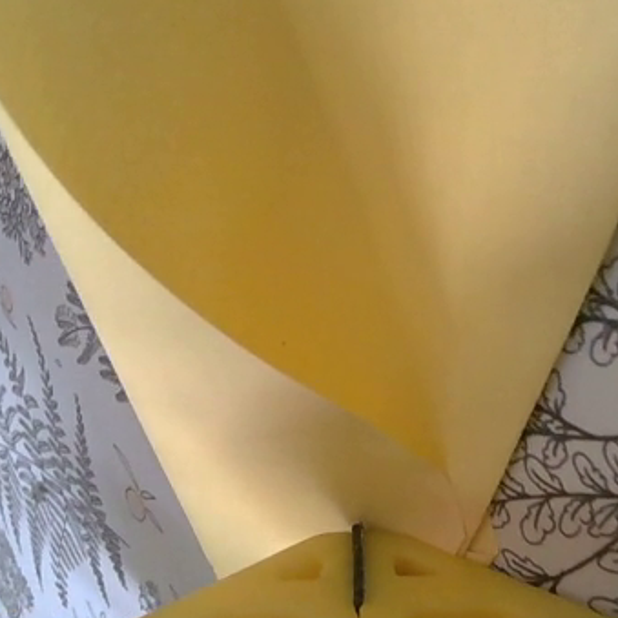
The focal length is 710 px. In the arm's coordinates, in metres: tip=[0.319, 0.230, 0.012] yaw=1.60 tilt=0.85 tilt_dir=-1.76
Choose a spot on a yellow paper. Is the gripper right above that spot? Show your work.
Yellow paper: at (330, 108)
Going straight down, the gripper lands at: (373, 557)
Offset right in the picture ≈ 0.005 m (as if seen from straight overhead; perspective puts the point's pixel left of the landing spot)
Offset up in the picture ≈ 0.059 m
Picture right, in the arm's axes = (cos(yaw), sin(yaw)) = (cos(1.60), sin(1.60)) = (-0.029, 1.000)
Picture up, in the arm's axes = (-sin(yaw), cos(yaw)) = (-1.000, -0.029)
Move = offset right × picture right + offset up × picture up = 0.005 × (-0.029, 1.000) + 0.059 × (-1.000, -0.029) = (-0.059, 0.003) m
Goal = tip + move = (0.319, 0.230) + (-0.059, 0.003) = (0.260, 0.233) m
Distance to move = √((-0.059)² + 0.003²) = 0.059 m
Lined up (within 0.02 m)? 0.059 ≥ 0.02, so no
